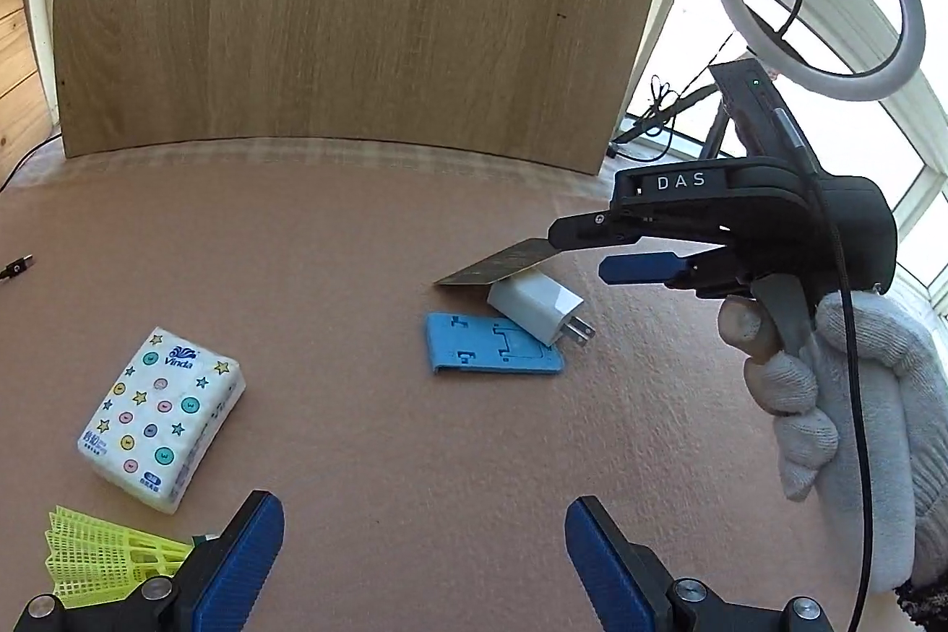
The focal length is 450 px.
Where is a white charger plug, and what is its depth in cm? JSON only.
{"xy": [532, 299], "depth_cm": 23.7}
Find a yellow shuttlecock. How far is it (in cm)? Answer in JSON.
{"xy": [99, 560], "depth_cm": 11.2}
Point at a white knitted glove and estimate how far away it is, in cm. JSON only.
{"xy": [806, 383], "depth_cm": 12.4}
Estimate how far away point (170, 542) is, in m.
0.14
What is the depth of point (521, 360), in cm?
23.9
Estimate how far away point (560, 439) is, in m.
0.22
